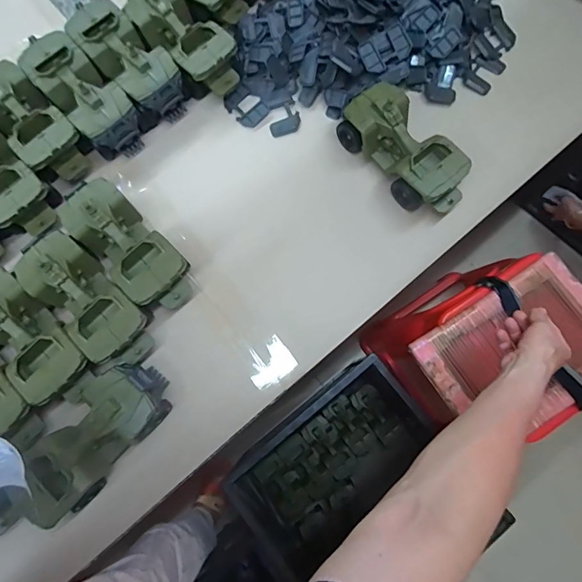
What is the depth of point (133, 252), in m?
0.486
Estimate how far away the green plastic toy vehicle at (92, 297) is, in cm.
51.1
